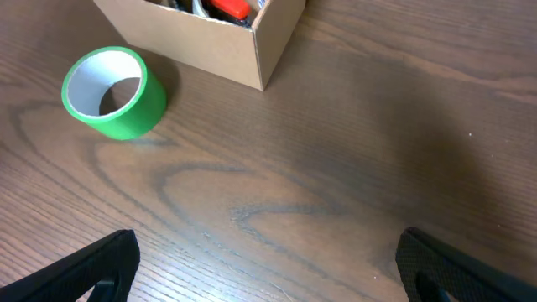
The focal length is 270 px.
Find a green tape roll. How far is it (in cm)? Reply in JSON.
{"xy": [112, 64], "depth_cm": 30.3}
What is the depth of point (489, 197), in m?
0.26
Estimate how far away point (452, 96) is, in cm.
29.9
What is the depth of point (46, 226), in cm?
28.1
